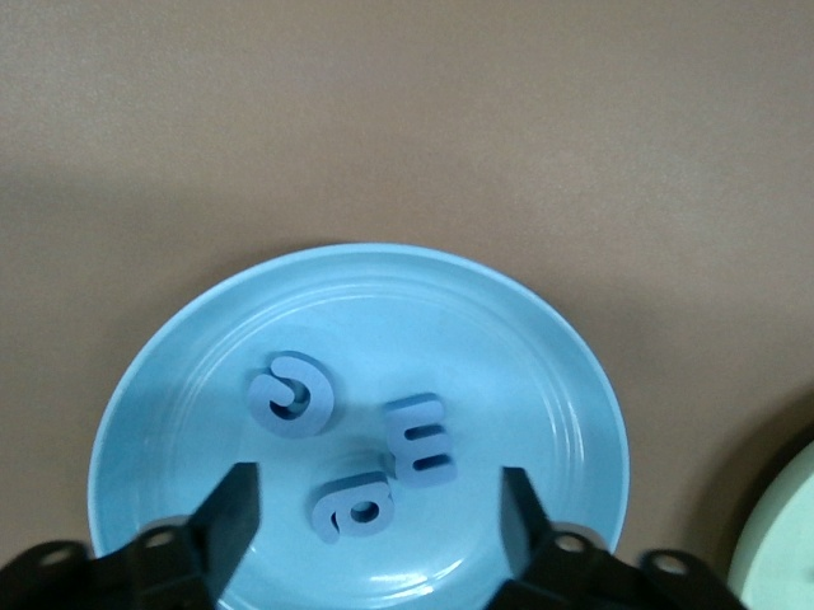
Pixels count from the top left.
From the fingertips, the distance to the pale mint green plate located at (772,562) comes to 19.5 cm.
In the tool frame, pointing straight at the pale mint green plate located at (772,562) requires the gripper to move down.
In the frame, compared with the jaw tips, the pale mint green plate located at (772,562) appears lower.
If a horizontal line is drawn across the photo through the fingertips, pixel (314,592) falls below it.
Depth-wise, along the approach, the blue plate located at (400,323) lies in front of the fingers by 2.5 cm.
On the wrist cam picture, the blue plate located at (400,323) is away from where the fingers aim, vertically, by 5.5 cm up.
